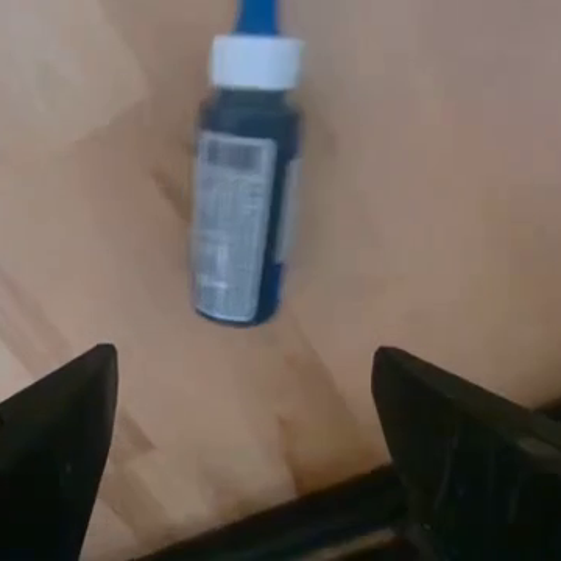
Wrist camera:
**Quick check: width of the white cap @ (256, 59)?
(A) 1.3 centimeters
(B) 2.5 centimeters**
(A)

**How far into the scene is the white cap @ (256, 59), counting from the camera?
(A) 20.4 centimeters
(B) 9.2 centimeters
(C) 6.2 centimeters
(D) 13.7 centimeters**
(D)

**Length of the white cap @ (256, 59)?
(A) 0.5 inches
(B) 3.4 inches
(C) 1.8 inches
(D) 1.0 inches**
(D)

